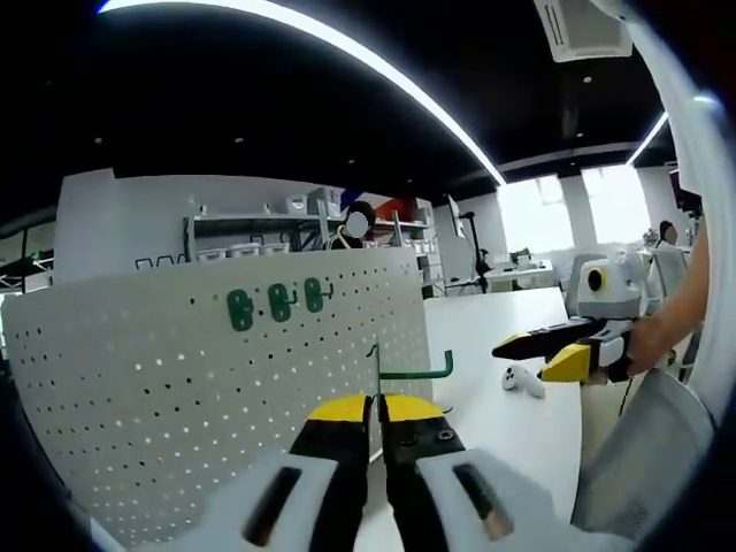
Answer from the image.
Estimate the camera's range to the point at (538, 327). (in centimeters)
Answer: Roughly 83.2 cm
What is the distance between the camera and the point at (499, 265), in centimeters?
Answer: Roughly 352.3 cm
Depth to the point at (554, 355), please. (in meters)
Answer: Roughly 0.199 m
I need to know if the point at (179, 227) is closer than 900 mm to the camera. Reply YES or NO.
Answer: NO
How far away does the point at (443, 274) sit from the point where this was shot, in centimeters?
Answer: Roughly 514.2 cm
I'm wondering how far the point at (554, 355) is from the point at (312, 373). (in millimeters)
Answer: Roughly 294 mm
